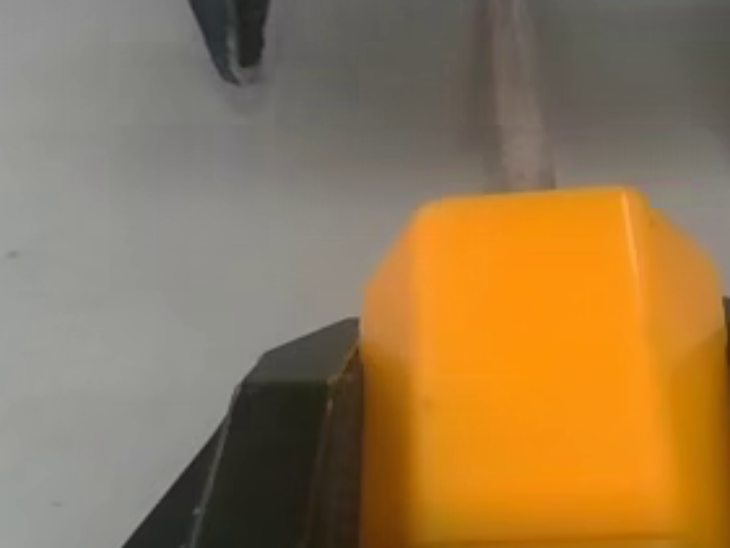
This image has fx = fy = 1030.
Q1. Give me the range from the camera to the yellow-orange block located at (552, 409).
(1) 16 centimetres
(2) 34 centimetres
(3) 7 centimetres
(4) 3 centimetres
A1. (3) 7 centimetres

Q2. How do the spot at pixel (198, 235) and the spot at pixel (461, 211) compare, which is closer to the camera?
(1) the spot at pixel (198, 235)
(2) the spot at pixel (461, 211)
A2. (2) the spot at pixel (461, 211)

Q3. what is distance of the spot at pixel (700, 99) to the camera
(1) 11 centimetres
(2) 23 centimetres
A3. (1) 11 centimetres

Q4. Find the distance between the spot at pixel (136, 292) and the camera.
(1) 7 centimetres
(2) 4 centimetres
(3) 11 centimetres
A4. (3) 11 centimetres

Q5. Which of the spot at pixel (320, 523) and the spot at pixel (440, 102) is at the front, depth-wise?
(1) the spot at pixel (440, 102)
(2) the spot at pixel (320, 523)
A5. (2) the spot at pixel (320, 523)

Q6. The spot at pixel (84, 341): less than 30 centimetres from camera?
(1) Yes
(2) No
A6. (1) Yes

